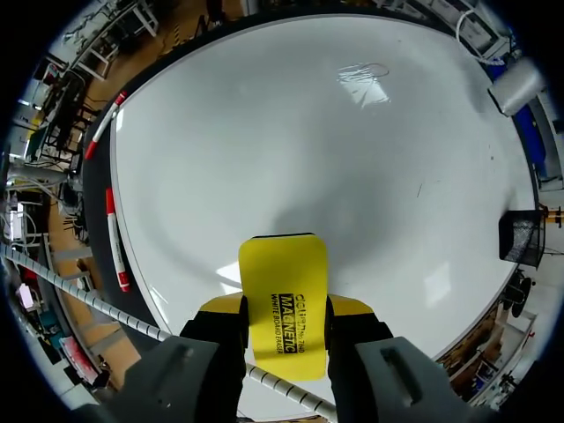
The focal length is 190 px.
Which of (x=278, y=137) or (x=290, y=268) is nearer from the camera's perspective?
(x=290, y=268)

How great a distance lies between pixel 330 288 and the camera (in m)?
0.160

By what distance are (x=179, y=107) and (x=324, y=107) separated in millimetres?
171

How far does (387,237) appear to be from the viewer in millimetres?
158

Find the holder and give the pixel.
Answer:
[520,234]

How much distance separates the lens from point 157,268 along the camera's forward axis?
167 millimetres

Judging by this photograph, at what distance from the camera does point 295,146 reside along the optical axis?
0.535 ft

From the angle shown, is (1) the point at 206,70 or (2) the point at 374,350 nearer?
(2) the point at 374,350

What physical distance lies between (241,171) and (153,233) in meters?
0.122

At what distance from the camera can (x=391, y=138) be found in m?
0.159

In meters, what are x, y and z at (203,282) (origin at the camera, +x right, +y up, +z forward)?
(-0.084, -0.067, 0.165)

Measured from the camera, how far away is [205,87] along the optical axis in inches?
6.64

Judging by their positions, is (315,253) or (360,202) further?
(360,202)

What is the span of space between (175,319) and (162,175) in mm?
166

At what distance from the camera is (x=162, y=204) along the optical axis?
168 mm

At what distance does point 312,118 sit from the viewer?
0.163m

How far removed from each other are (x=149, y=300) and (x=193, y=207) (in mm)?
140

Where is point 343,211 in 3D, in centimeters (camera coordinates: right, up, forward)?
(5.0, 0.4, 16.1)

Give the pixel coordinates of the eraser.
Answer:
[284, 304]
